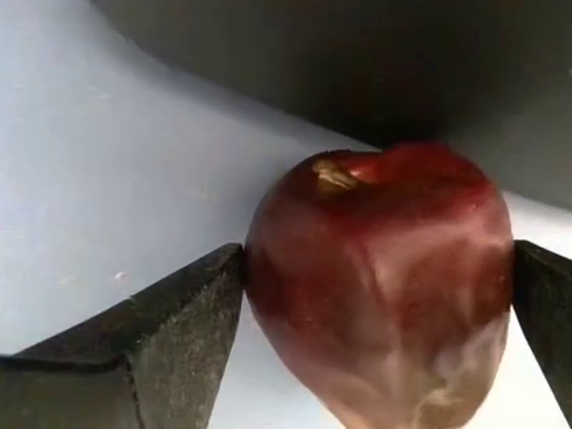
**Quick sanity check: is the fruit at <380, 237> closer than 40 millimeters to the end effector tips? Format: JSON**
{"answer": true}

